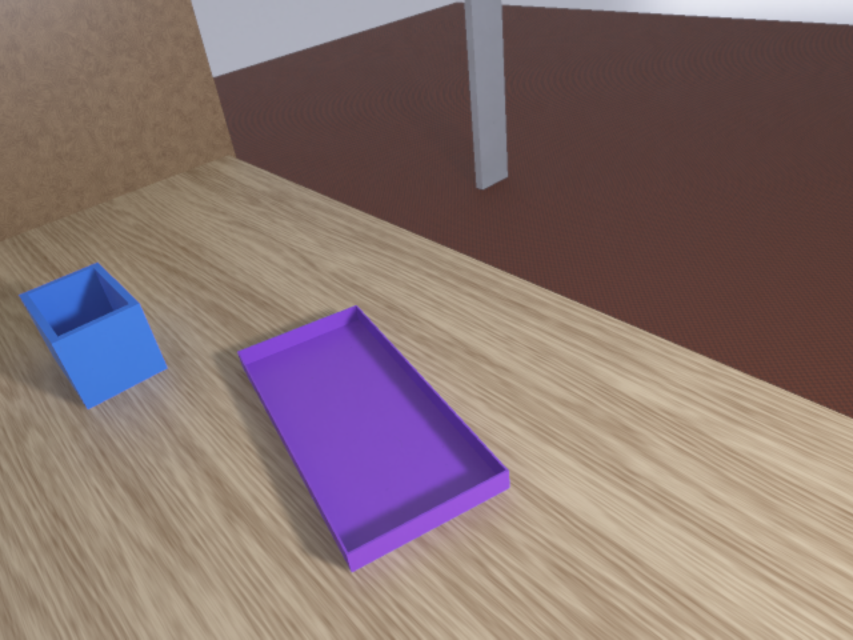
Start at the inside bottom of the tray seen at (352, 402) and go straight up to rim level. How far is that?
0.017 meters
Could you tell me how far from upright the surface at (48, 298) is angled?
0 deg
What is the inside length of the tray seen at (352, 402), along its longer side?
0.254 meters
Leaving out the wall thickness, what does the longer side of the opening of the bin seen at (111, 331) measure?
0.104 meters
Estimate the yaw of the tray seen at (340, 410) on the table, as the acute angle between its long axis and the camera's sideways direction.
60 deg
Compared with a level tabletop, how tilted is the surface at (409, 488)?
0 deg
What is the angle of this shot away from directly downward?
55 deg
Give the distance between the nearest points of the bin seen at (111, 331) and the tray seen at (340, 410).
0.077 meters
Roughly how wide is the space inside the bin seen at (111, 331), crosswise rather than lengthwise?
0.064 meters
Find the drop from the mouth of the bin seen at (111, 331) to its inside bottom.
0.069 meters
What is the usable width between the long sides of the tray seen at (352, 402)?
0.121 meters
